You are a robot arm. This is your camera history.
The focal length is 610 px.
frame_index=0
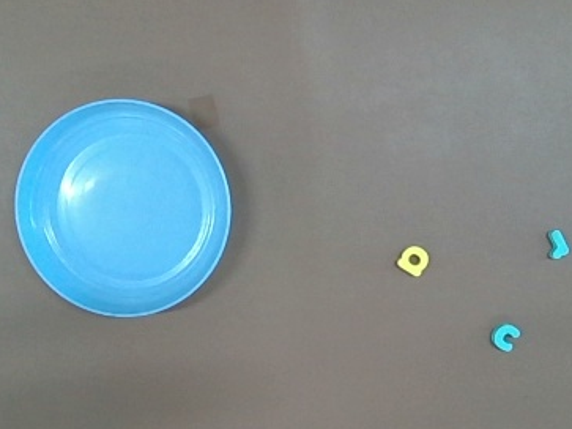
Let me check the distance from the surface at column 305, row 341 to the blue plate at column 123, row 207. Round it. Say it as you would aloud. Twenty-one centimetres
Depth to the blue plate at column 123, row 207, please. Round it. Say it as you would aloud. Fifty-seven centimetres
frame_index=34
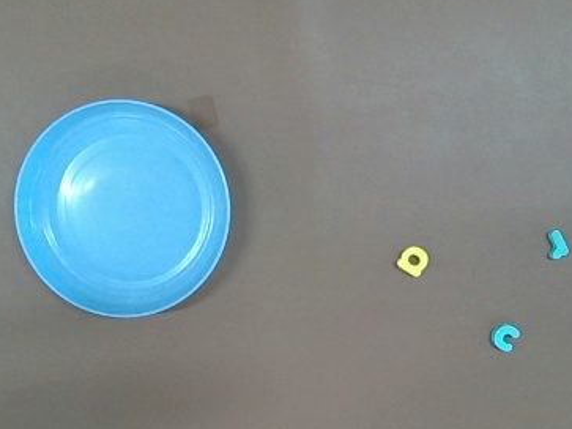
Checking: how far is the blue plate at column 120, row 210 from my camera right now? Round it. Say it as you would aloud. Fifty-seven centimetres
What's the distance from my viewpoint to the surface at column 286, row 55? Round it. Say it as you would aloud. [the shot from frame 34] Fifty-seven centimetres
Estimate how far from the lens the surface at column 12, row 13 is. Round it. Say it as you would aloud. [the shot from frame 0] Fifty-seven centimetres
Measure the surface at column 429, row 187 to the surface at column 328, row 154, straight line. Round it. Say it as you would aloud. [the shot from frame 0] Ten centimetres
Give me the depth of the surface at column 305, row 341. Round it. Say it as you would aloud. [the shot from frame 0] Fifty-eight centimetres
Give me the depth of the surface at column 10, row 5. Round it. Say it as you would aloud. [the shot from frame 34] Fifty-seven centimetres
